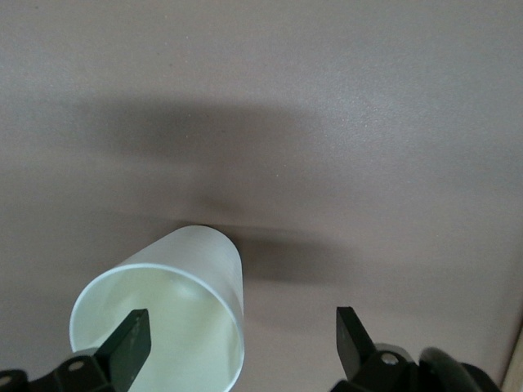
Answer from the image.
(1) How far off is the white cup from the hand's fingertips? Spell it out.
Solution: two inches
